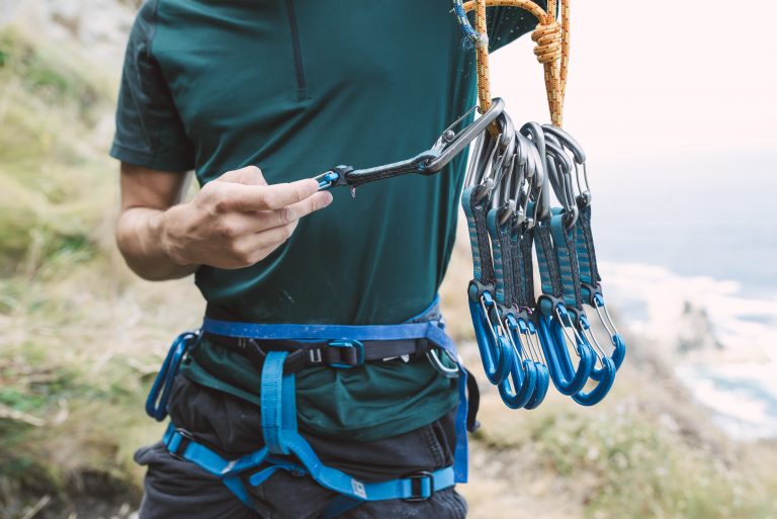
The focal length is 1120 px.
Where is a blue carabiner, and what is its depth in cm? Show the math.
Pixel: (560, 349)
Edges: (543, 295), (578, 392)
Span in the image = sqrt((578 - 543)^2 + (392 - 295)^2) = 103 px
Physical span: about 10.1 cm
Depth = focal length * physical span / span in the image = 1120 * 10.1 / 103 = 109.8 cm
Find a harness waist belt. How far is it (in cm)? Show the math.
Pixel: (323, 350)
Edges: (203, 334), (438, 346)
Span in the image = sqrt((438 - 203)^2 + (346 - 334)^2) = 235 px
Physical span: about 26.6 cm
Depth = focal length * physical span / span in the image = 1120 * 26.6 / 235 = 126.8 cm
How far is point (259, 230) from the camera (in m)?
1.126
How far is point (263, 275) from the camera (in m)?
1.272
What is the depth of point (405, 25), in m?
1.204
